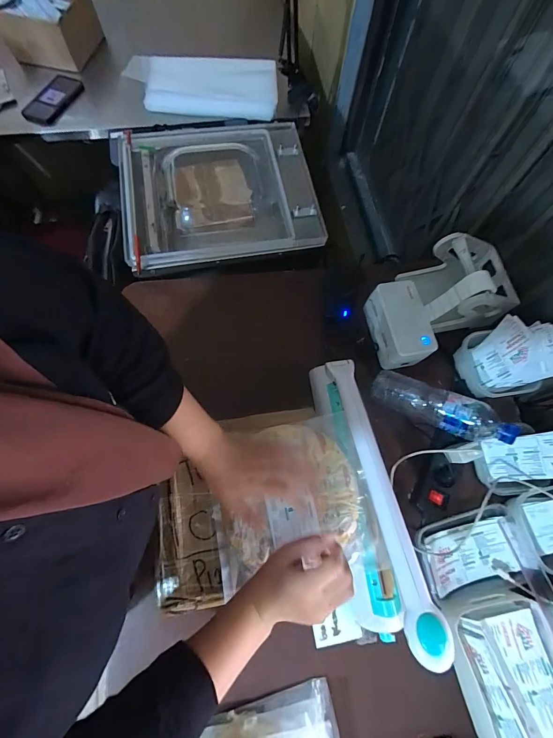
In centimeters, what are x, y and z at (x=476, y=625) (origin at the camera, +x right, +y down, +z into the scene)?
(28.7, 36.8, 47.6)

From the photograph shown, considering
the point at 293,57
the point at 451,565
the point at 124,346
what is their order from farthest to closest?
the point at 293,57
the point at 451,565
the point at 124,346

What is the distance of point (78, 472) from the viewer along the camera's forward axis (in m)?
0.21

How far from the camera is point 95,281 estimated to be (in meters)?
0.34

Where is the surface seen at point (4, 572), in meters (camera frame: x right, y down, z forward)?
(-0.150, 0.112, 0.183)

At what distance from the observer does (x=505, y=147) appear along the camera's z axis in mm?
719

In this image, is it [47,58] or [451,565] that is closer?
[451,565]

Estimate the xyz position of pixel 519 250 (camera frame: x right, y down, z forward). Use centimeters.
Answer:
(50.1, -24.5, 68.5)

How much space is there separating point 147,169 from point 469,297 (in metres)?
0.72

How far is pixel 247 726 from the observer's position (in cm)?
45.2

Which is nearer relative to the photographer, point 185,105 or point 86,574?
point 86,574

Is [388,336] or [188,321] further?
[188,321]

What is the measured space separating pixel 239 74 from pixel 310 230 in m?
0.59

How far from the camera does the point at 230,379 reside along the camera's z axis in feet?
2.65

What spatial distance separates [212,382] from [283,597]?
1.722ft

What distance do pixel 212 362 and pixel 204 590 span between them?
468mm

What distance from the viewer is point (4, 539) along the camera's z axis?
18.4 cm

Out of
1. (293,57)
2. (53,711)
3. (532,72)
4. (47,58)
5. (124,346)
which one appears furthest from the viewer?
(47,58)

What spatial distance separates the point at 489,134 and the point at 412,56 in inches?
15.68

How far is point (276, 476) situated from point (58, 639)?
0.849ft

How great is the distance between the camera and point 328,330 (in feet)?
2.24

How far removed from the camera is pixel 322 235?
0.68 metres

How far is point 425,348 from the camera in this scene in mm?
585
